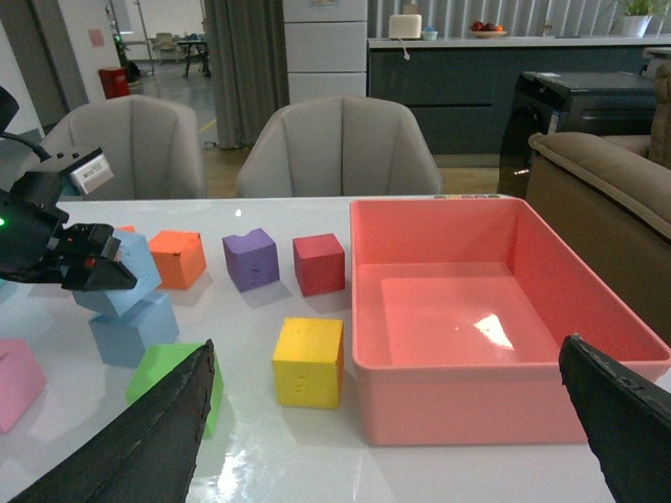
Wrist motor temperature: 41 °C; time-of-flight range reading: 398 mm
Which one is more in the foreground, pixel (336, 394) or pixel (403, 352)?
pixel (336, 394)

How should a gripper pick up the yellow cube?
Grip opposite sides and lift gently.

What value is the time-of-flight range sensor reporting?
The time-of-flight range sensor is reporting 398 mm.

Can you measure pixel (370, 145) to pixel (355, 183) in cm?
10

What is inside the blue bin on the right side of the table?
The bin is red, and it looks empty.

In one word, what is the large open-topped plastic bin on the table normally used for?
Storage

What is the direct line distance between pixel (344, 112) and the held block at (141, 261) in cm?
76

